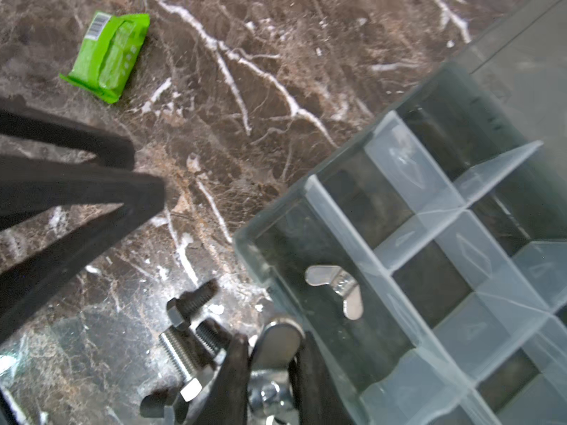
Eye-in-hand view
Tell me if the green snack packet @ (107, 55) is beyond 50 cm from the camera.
no
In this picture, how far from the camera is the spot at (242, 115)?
21.6 cm
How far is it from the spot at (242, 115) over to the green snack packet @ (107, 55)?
12.4 cm
